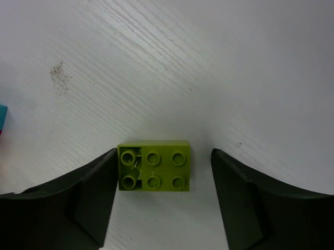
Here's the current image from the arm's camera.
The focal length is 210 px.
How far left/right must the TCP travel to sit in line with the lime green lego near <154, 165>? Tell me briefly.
0.7 centimeters to the left or so.
